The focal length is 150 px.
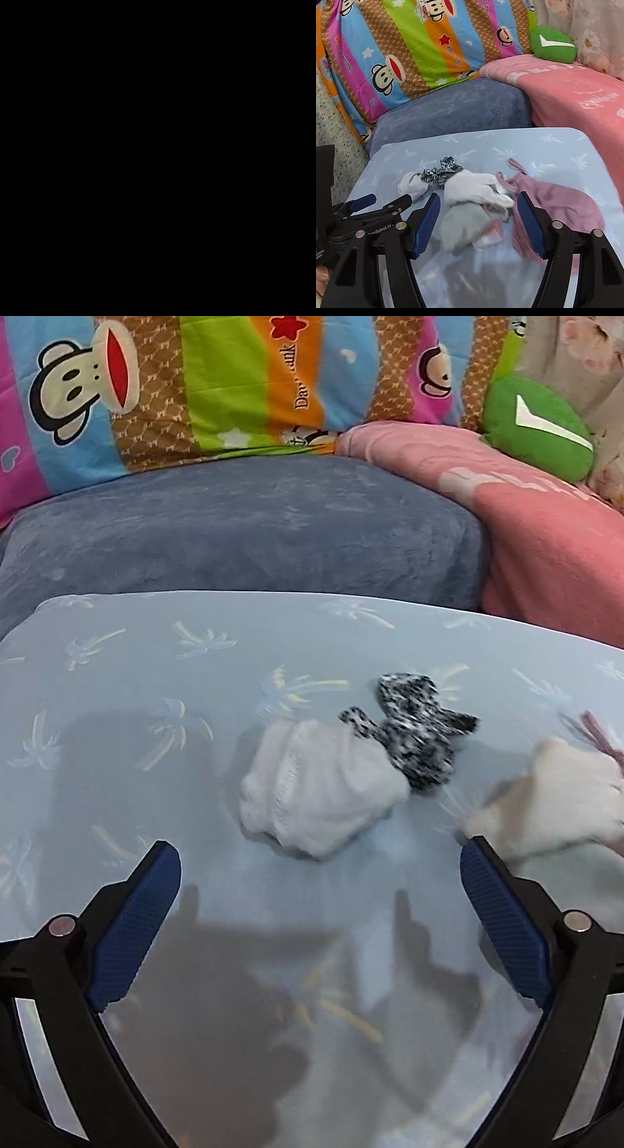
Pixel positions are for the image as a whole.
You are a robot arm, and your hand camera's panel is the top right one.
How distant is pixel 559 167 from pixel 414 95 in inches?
32.30

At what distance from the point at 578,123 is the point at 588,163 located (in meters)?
0.171

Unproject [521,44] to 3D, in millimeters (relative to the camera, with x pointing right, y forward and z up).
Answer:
(347, 804, 782)

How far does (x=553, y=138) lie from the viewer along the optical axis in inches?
12.27

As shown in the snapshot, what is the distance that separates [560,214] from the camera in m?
0.152

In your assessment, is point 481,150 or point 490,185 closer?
point 490,185

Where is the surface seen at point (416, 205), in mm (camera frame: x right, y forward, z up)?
(-103, 262, -98)

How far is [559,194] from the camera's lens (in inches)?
7.11

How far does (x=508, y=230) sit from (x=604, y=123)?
0.349 meters

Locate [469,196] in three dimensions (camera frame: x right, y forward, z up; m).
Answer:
(-0.001, 0.203, -0.059)

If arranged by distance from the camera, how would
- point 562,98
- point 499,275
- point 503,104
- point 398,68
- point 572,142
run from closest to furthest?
point 499,275
point 572,142
point 562,98
point 503,104
point 398,68

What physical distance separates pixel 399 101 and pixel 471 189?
2.560 feet

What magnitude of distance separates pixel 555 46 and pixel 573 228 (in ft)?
3.650

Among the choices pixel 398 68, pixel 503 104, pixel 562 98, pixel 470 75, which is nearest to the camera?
pixel 562 98

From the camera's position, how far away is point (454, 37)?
64.2 centimetres

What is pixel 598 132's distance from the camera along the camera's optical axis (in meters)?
0.280

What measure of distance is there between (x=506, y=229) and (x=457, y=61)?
2.832ft

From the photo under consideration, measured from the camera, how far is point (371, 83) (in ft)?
1.999

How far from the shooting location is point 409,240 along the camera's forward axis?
69mm

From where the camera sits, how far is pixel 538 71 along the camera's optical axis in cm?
59.1

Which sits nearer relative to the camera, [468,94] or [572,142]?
[572,142]

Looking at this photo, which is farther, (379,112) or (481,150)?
(379,112)

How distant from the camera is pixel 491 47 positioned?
0.757m
